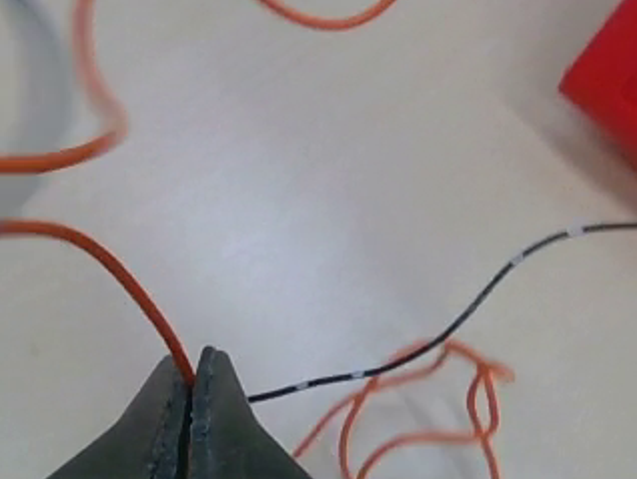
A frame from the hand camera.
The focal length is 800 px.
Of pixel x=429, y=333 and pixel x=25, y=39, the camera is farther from pixel x=25, y=39.
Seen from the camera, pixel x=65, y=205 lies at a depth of 25.2cm.
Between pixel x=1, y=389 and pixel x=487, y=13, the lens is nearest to pixel x=1, y=389.
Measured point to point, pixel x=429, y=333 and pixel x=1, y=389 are 13.0cm apart.
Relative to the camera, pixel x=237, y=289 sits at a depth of 24.1cm.
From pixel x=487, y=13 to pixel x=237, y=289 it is 12.5cm.
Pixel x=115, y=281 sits 24.3cm from the camera.
